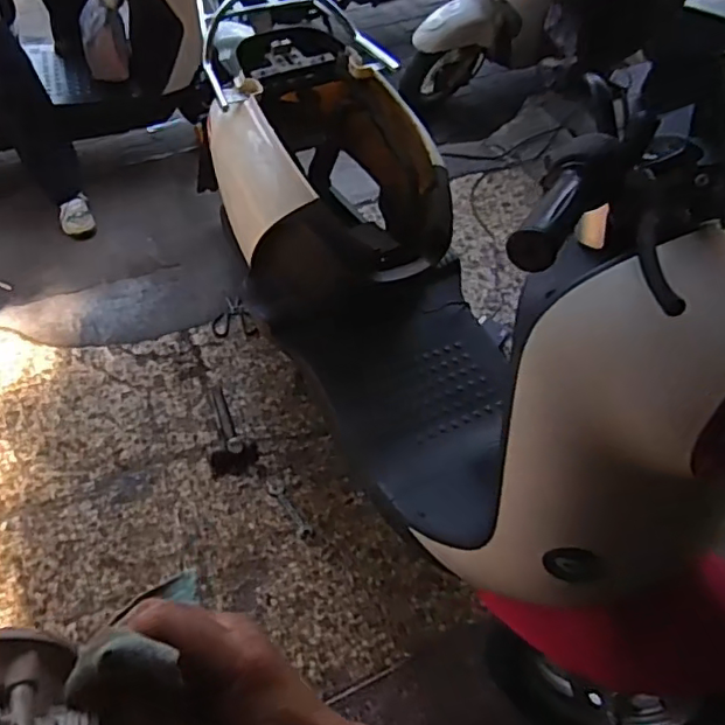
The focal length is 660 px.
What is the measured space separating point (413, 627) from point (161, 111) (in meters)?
1.74

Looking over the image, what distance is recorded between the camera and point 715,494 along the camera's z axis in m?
1.01

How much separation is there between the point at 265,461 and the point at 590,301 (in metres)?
0.95

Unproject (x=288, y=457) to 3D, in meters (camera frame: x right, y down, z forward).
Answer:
(-0.175, 0.215, 1.542)

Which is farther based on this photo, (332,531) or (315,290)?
(332,531)

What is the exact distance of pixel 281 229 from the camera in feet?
3.93

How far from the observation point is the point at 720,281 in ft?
2.41

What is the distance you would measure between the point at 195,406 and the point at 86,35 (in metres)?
1.28

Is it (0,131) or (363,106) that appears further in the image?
(0,131)

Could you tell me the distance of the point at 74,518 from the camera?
138.3 cm

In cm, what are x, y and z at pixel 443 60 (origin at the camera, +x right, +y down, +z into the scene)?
(29.8, -113.4, 243.8)

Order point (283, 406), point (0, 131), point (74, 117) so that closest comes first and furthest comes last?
point (283, 406) → point (0, 131) → point (74, 117)

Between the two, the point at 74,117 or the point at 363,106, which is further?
the point at 74,117

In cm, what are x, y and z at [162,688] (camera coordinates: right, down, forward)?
(-8.3, 13.3, 27.6)

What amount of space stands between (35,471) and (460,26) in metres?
1.87

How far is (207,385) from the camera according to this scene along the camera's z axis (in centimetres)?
160.0

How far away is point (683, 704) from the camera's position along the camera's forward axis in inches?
46.53

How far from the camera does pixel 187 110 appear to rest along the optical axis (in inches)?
81.81

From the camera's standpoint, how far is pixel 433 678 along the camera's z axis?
1.33 m

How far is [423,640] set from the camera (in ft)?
4.49

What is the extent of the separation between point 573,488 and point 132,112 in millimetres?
1926

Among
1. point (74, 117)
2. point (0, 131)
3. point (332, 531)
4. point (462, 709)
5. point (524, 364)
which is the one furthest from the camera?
point (74, 117)

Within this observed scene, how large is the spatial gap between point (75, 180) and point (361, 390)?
4.220 feet
